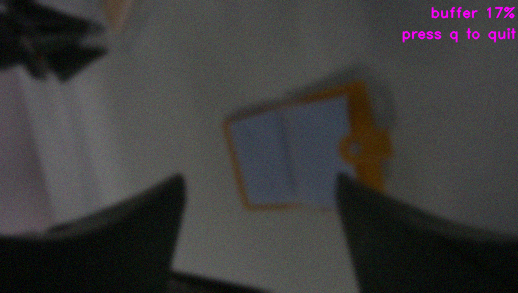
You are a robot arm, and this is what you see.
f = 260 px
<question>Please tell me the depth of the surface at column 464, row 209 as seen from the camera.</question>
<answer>approx. 0.190m</answer>
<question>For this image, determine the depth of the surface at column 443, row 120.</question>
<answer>approx. 0.188m</answer>
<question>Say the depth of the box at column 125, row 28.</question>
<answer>approx. 0.370m</answer>
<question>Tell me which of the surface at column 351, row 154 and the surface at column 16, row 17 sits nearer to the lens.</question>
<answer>the surface at column 351, row 154</answer>
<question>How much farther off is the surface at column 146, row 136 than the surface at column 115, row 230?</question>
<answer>approx. 0.314m</answer>
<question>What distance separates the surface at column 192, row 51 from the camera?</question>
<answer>approx. 0.312m</answer>
